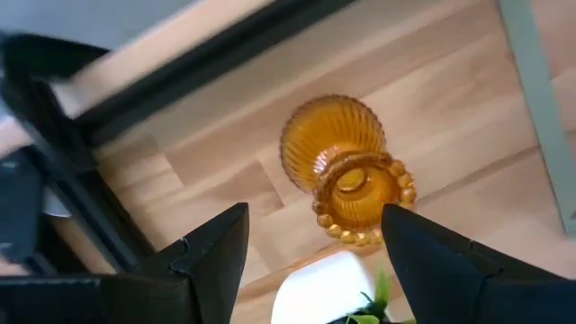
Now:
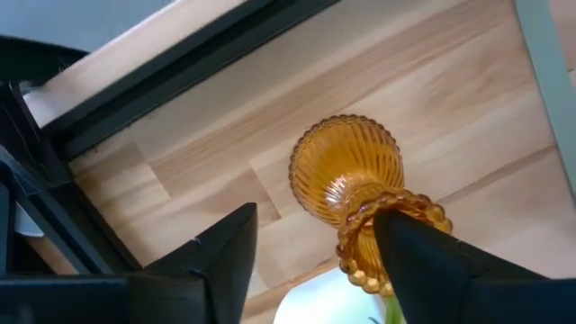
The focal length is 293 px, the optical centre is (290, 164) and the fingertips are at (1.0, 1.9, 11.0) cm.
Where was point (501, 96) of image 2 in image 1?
[490, 100]
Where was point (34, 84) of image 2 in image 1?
[61, 77]
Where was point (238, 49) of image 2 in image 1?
[247, 53]
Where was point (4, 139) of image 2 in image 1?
[39, 126]
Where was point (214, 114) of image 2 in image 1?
[225, 110]
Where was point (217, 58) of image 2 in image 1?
[228, 60]
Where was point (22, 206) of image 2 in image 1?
[51, 190]
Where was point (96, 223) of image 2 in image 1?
[115, 208]
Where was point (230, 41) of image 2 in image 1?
[240, 46]
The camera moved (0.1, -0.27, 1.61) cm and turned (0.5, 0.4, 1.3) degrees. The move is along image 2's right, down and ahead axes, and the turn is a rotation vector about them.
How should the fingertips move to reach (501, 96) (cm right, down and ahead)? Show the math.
Match in image 1: (490, 100)
Lens distortion: small
Without the rotation = (490, 100) rotated by (-0.5, -0.4, -1.3) degrees = (485, 99)
Parallax in x = 485 - 501 = -16 px
Pixels from centre = 485 - 290 = 195 px
Depth = (focal length × move right - pixels from centre × move ahead) / parallax = (293 × 0.1 - 195 × 1.61) / (-16) = (29.3 - 313.95) / (-16) = -284.65 / (-16) = 17.8 cm
Right of the camera ≈ 13.0 cm
Down from the camera ≈ -4.2 cm
From the fingertips = (right, down, depth) - fingertips = (13.0, -4.2, 17.8) - (1.0, 1.9, 11.0) = (12.0, -6.1, 6.8) cm
Between the fingers? no
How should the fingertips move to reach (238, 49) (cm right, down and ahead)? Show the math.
Match in image 1: (247, 53)
Lens distortion: small
Without the rotation = (247, 53) rotated by (-0.5, -0.4, -1.3) degrees = (243, 57)
Parallax in y = 57 - 49 = 8 px, too small to triangulate
Estimated depth ≈ 15.3 cm
Right of the camera = (x - centre x) × depth / focal length = (238 - 290) × 15.3 / 293 = -2.7 cm
Down from the camera = (y - centre y) × depth / focal length = (49 - 164) × 15.3 / 293 = -6.0 cm
From the fingertips = (right, down, depth) - fingertips = (-2.7, -6.0, 15.3) - (1.0, 1.9, 11.0) = (-3.7, -7.9, 4.3) cm
Between the fingers? no
